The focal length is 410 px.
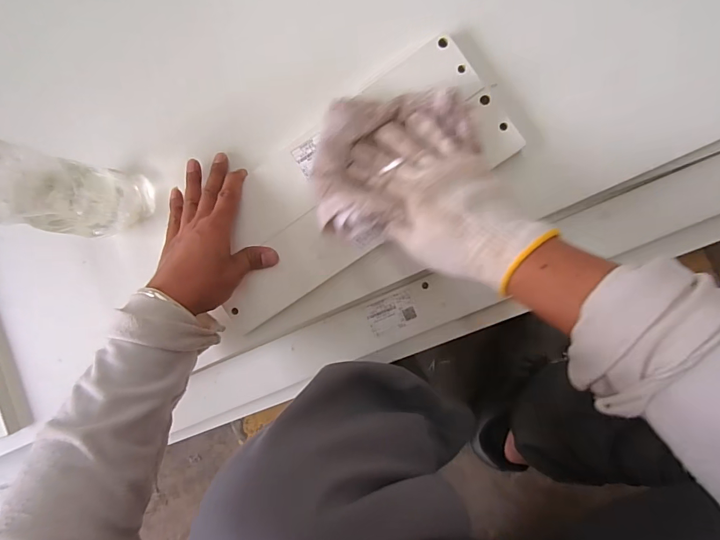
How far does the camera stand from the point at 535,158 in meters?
0.45

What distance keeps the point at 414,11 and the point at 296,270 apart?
0.33 meters

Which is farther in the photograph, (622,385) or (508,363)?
(508,363)

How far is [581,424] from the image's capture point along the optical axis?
458 millimetres

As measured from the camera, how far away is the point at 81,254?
17.42 inches

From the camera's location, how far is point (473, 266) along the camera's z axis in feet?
1.16

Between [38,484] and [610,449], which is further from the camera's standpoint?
[610,449]

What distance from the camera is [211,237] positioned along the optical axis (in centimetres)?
37.9

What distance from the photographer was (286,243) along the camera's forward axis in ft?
1.40

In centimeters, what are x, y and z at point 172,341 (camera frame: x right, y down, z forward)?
(-15.7, 5.9, 33.1)

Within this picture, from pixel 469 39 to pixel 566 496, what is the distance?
0.60 m

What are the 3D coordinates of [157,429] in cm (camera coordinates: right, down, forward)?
(-17.3, 13.6, 33.5)

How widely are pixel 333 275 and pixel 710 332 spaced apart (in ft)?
0.96

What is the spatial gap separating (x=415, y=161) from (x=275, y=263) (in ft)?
0.57

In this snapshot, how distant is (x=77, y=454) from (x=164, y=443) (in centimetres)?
9.7

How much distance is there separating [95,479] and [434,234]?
315 mm

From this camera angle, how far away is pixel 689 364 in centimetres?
26.6

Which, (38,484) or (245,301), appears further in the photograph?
(245,301)

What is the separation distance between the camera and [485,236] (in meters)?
0.35

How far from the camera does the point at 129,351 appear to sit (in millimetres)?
309

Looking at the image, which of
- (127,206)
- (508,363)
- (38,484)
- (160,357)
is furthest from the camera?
(508,363)

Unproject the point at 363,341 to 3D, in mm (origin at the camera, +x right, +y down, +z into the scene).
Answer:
(2, 85, 497)

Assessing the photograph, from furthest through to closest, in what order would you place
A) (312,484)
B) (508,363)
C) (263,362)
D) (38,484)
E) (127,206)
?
(508,363) → (263,362) → (127,206) → (38,484) → (312,484)
